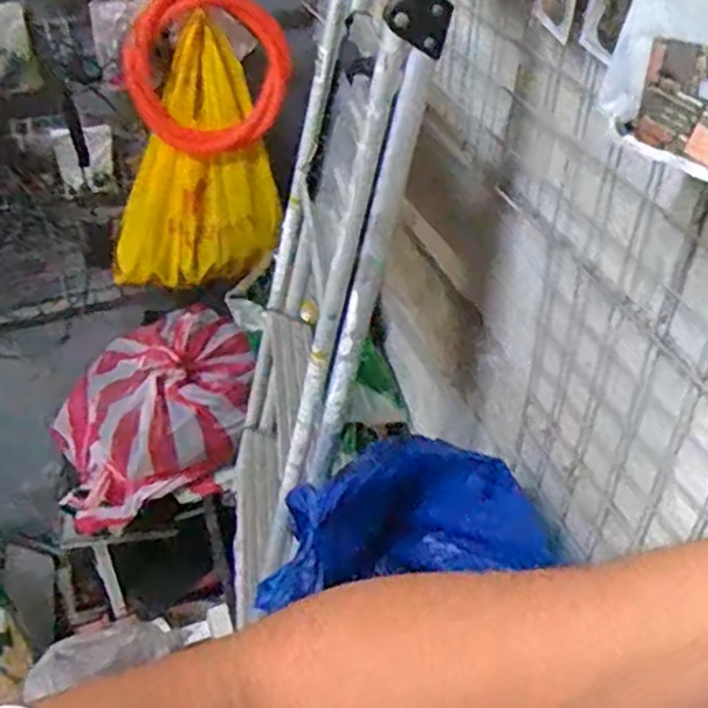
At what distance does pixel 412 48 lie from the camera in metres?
0.651

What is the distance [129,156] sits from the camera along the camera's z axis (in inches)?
52.33

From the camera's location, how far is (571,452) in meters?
0.876

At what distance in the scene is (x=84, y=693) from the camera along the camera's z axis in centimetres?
32.3

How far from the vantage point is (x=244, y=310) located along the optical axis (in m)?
1.331

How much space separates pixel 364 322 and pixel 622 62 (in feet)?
1.334

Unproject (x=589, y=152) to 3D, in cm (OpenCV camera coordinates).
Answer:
(22.1, -18.9, 71.3)

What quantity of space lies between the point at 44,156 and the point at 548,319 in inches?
34.54

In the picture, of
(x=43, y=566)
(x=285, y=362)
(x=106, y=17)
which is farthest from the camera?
(x=43, y=566)

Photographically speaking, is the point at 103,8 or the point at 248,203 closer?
the point at 103,8

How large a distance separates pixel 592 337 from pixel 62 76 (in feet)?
2.949

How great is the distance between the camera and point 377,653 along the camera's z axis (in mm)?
325

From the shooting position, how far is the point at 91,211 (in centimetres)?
138.9

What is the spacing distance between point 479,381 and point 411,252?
0.259 meters

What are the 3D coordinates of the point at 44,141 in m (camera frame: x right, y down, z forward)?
(-0.504, -0.347, 1.234)

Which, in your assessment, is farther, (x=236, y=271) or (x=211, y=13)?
(x=236, y=271)

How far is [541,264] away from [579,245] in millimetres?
87

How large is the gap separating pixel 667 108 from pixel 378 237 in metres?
0.354

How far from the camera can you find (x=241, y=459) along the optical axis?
4.691 ft

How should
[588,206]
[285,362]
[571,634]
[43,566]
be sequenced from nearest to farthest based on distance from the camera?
[571,634], [588,206], [285,362], [43,566]

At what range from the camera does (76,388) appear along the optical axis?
5.039 ft

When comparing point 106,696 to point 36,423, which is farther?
point 36,423

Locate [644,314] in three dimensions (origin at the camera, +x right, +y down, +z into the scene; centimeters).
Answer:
(26.5, -3.7, 70.8)
